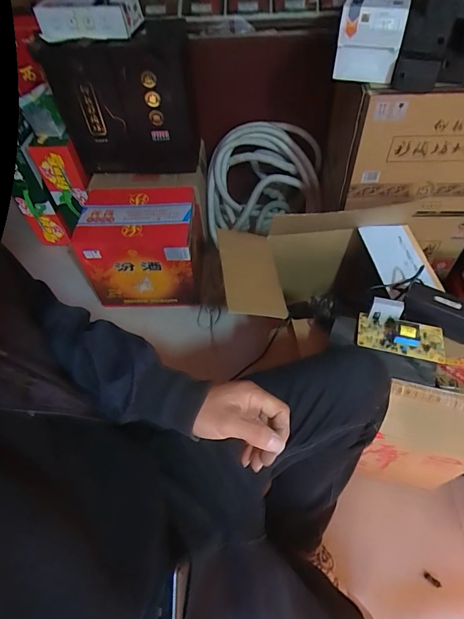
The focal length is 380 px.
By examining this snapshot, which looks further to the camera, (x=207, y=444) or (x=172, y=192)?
(x=172, y=192)

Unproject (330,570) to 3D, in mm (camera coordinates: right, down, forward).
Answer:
(186, 490, 718)

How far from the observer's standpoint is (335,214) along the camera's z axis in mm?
910

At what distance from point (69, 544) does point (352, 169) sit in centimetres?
92.2

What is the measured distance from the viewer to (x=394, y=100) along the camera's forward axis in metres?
0.774

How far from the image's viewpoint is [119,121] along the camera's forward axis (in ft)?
3.387

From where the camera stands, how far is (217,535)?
45.1 cm

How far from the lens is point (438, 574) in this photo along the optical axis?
2.601ft

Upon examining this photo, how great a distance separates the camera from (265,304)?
0.840 meters

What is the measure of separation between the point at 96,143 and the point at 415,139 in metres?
0.844

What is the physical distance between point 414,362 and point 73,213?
1107 mm

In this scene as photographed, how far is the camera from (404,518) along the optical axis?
0.864m

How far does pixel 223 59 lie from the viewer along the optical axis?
106.1 centimetres

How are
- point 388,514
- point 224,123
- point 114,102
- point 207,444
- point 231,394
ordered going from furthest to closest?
point 224,123 > point 114,102 > point 388,514 > point 207,444 > point 231,394

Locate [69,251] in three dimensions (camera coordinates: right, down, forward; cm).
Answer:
(-59.0, -20.9, 138.3)

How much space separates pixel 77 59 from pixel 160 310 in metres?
0.683

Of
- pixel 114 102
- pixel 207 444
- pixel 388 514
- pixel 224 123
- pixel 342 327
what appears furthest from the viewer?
pixel 224 123

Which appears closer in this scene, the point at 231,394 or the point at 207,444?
the point at 231,394

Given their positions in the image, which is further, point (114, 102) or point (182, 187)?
point (182, 187)

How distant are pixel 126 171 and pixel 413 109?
807mm

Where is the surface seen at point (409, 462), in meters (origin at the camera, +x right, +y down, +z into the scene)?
(0.356, 0.308, 0.765)

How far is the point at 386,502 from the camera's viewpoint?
2.916ft

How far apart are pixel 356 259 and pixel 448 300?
33.2cm
